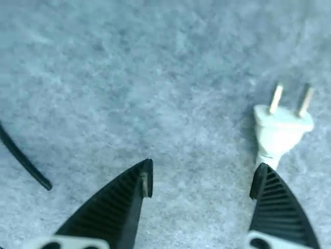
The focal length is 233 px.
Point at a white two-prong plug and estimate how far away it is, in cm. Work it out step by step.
Pixel: (281, 130)
Edge pixels: (255, 126), (313, 126)
Apparent size = 313 - 255 = 58 px
Real size ≈ 2.7 cm
Distance = focal length · real size / apparent size = 233 · 2.7 / 58 = 10.8 cm
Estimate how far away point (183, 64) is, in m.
0.100
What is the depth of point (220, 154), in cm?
12.4
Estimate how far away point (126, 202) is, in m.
0.095
